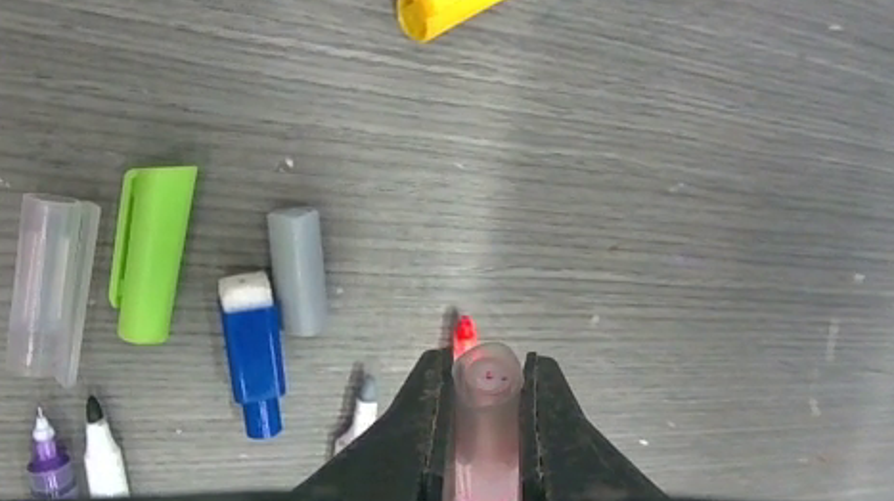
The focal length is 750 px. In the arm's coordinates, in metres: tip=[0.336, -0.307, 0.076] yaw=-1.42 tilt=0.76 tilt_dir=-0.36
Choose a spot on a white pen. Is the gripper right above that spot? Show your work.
White pen: pixel (102, 456)
Where the gripper would land: (388, 302)
Offset right in the picture: about -0.072 m
Offset up in the picture: about -0.029 m
Picture right, in the arm's axes = (cos(yaw), sin(yaw)) = (cos(-1.42), sin(-1.42)) = (0.150, -0.989)
Picture up, in the arm's axes = (-sin(yaw), cos(yaw)) = (0.989, 0.150)
Move = offset right * picture right + offset up * picture up = -0.072 * (0.150, -0.989) + (-0.029) * (0.989, 0.150) = (-0.039, 0.067) m
New position = tip + move = (0.336, -0.307) + (-0.039, 0.067) = (0.297, -0.240) m
Length of the move = sqrt((-0.039)^2 + 0.067^2) = 0.078 m
Lined up (within 0.02 m)? 0.078 >= 0.02, so no
